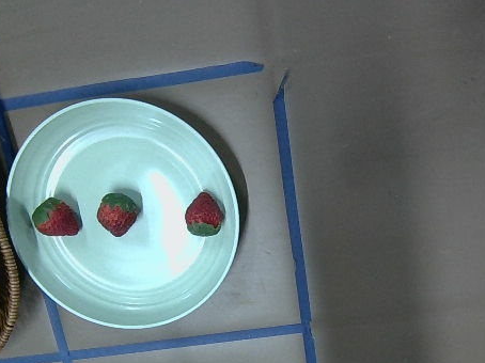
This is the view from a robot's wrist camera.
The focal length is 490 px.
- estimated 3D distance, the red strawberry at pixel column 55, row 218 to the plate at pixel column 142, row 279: 91 millimeters
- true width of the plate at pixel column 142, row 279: 196 millimeters
